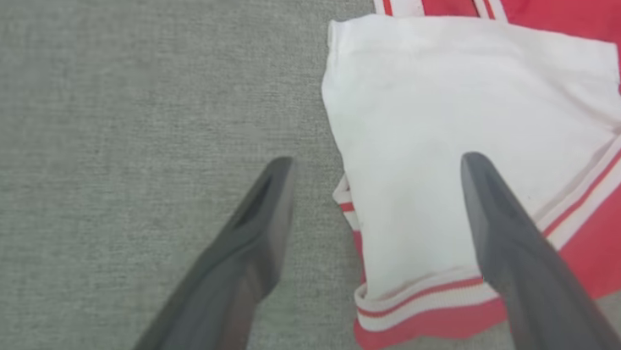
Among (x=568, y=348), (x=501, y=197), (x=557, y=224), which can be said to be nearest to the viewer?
(x=568, y=348)

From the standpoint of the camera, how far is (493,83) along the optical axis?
0.17 m

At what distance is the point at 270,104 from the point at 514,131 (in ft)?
0.35

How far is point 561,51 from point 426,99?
6.7 centimetres

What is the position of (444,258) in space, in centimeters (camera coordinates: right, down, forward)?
(5.1, 3.2, 15.7)

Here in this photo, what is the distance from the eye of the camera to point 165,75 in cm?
19.1

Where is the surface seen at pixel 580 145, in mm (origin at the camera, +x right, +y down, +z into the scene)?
(117, -12, 162)

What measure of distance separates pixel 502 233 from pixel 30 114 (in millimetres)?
191

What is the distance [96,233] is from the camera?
17.9 centimetres

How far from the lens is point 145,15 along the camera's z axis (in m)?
0.20

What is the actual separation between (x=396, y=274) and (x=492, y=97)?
87 millimetres

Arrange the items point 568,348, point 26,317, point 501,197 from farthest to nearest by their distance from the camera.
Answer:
point 26,317, point 501,197, point 568,348

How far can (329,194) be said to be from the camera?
0.18 metres

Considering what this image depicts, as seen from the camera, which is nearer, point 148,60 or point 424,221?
point 424,221

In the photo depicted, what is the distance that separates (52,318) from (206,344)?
13.5 cm

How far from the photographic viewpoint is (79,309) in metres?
0.17

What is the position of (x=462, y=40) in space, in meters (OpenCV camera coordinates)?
(0.068, -0.062, 0.177)

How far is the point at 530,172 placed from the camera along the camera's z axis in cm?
16.2

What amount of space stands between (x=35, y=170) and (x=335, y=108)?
0.12 metres

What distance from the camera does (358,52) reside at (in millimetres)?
182

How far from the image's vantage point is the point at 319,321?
17.2 cm

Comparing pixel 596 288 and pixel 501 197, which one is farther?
pixel 596 288

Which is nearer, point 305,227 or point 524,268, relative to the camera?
point 524,268
